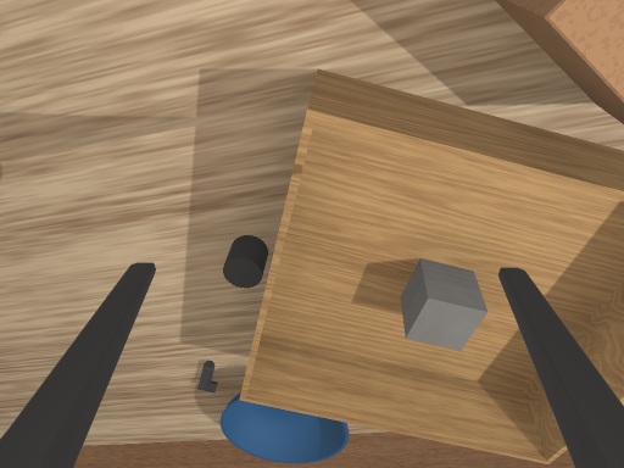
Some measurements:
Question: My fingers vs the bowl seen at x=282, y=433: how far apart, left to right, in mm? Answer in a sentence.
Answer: The off-center distance of the bowl seen at x=282, y=433 from the gripper centerline is 36 mm left.

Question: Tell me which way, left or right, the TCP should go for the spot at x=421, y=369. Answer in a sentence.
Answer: Measured against the claw, the spot at x=421, y=369 lies right.

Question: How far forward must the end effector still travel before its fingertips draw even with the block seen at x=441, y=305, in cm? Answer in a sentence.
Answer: The fingertips would draw even with the block seen at x=441, y=305 after a forward move of 8.3 cm.

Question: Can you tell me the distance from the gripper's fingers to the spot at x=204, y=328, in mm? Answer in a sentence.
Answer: The spot at x=204, y=328 lies roughly 249 mm from the fingertips.

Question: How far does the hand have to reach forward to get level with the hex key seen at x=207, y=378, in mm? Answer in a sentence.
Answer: Along the gripper's pointing direction, the hex key seen at x=207, y=378 lies ahead of the fingertips by 118 mm.

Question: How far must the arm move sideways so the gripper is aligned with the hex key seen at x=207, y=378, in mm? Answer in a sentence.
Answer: The lateral shift required before the jaws line up with the hex key seen at x=207, y=378 is 100 mm left.

